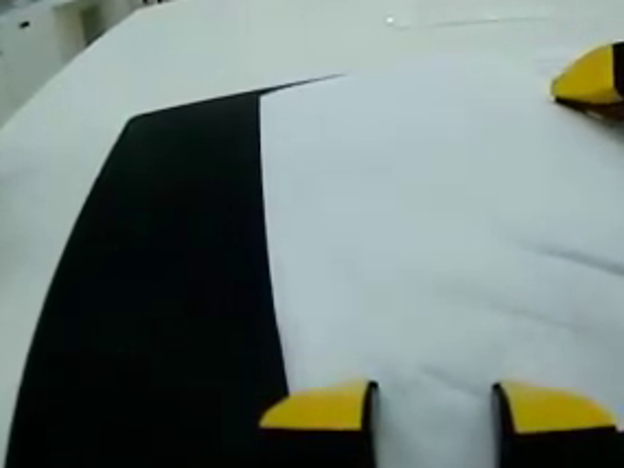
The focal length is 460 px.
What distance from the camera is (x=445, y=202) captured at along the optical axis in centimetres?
18.9

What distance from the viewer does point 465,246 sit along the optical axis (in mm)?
166

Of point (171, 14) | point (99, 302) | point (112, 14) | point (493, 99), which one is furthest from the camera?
point (112, 14)

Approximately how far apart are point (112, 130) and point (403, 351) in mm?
288

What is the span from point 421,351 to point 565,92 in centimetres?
17.3

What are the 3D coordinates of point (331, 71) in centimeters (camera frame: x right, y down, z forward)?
(1.3, -13.1, 35.7)

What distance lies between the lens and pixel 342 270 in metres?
0.17

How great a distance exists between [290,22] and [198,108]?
26.6 centimetres

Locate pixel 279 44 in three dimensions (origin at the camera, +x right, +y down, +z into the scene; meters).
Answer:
(-0.041, -0.193, 0.452)

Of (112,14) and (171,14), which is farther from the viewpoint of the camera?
(112,14)

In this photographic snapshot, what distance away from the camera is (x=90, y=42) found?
2523 millimetres

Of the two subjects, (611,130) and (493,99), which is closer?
(611,130)

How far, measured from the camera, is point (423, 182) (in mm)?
204

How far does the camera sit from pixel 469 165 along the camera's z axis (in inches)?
8.15

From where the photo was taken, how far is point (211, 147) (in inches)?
10.84

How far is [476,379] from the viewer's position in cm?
12.2

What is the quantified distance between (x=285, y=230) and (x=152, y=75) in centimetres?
31.9

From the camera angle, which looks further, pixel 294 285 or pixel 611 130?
pixel 611 130

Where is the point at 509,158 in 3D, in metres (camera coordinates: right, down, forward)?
(0.094, -0.036, 0.205)

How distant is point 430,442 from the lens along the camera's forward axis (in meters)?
0.11

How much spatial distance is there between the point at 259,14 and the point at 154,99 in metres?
0.32

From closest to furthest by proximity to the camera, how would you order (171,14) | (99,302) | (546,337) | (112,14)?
(546,337)
(99,302)
(171,14)
(112,14)

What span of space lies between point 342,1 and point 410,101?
432mm
